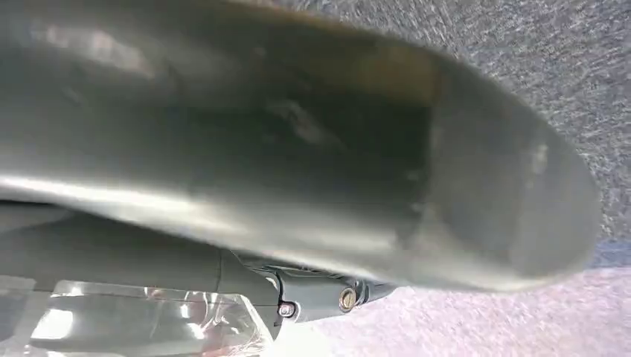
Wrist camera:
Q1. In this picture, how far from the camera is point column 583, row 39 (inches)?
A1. Roughly 20.5 in.

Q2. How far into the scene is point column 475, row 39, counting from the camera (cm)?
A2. Maybe 55.8 cm.

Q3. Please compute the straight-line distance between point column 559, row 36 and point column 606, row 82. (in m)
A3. roughly 0.118 m

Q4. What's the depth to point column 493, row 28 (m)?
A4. Close to 0.543 m.

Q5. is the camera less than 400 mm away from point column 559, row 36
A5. no

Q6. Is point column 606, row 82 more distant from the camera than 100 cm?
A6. no

